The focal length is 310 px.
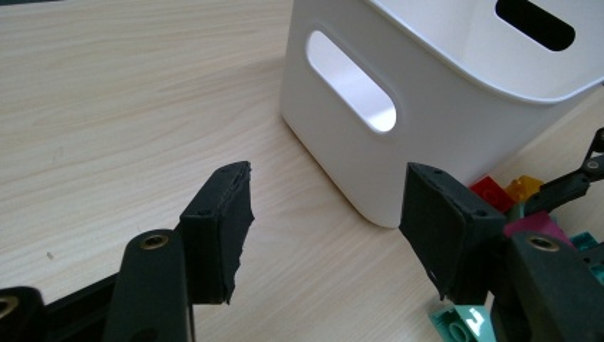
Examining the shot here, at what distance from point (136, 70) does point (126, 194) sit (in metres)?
0.141

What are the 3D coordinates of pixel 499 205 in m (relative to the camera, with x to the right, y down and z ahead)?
(0.170, 0.030, 0.265)

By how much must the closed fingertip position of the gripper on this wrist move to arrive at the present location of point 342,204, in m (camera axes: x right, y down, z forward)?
(0.024, 0.020, 0.143)

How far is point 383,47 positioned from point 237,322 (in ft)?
0.591

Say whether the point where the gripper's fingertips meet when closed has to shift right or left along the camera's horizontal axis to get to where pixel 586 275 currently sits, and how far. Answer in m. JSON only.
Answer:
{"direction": "right", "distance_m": 0.043}

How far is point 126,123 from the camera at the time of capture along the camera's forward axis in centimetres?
26.1

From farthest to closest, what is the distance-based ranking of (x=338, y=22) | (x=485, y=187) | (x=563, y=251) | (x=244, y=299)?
(x=485, y=187) → (x=244, y=299) → (x=338, y=22) → (x=563, y=251)

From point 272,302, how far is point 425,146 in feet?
0.446

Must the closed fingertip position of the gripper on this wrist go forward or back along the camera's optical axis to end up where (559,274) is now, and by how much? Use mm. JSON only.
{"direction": "back", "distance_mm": 57}

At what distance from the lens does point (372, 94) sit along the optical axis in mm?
340

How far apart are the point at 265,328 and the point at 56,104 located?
9.81 inches

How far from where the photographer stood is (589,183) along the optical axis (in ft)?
0.629

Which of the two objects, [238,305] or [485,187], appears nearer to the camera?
[238,305]

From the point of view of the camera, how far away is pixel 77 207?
0.697 ft

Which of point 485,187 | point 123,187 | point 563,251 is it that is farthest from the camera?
point 485,187

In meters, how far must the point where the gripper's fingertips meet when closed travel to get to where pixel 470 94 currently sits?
0.078

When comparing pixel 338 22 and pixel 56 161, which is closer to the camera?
pixel 338 22

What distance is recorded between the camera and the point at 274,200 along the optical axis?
247 millimetres

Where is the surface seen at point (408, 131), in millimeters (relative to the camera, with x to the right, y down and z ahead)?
(58, -21, 168)

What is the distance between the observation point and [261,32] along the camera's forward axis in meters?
0.380

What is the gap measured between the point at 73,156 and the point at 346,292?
22.8 centimetres

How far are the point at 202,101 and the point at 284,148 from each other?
9.1cm

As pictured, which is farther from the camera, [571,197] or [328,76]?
[328,76]

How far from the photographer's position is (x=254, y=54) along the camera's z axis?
0.350 m

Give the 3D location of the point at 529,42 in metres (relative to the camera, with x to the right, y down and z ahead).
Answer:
(0.231, -0.131, 0.312)

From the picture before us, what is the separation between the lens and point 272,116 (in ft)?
0.984

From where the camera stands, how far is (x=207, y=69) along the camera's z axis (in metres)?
0.321
